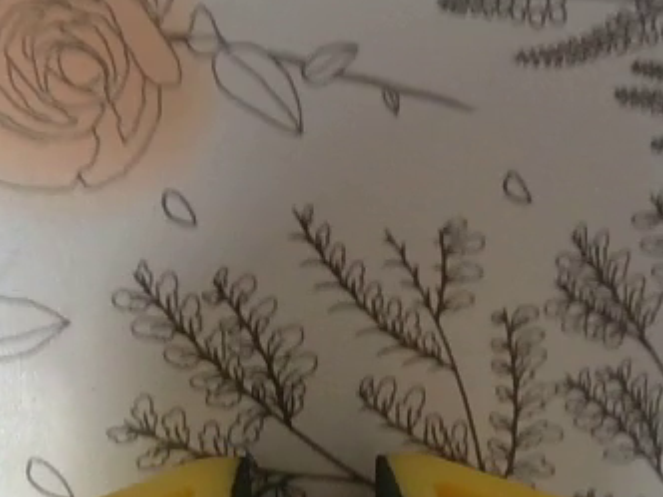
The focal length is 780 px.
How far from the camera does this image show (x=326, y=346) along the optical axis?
0.300ft

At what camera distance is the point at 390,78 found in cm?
8.3

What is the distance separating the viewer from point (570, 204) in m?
0.089

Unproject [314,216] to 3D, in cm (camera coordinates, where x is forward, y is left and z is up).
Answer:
(8.7, 0.2, 0.4)

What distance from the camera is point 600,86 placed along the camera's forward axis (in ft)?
0.281

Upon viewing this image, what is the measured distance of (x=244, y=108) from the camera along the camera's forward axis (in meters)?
0.083

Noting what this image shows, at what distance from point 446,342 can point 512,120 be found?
2.7 centimetres

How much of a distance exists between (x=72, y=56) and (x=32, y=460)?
4.7 centimetres

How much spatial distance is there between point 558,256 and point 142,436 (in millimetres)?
53

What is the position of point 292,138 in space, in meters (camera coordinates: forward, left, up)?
(0.084, 0.004, 0.012)

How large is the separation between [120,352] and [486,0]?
0.184 feet

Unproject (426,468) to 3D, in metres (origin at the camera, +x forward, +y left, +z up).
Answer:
(0.088, -0.010, -0.024)

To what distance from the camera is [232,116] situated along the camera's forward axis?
8.3 cm

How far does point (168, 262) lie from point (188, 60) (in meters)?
0.022

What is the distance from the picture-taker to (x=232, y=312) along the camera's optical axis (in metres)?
0.089

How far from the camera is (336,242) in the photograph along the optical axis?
8.8cm

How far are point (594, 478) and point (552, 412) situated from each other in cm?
1.1

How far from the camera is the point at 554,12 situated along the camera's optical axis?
0.083 meters
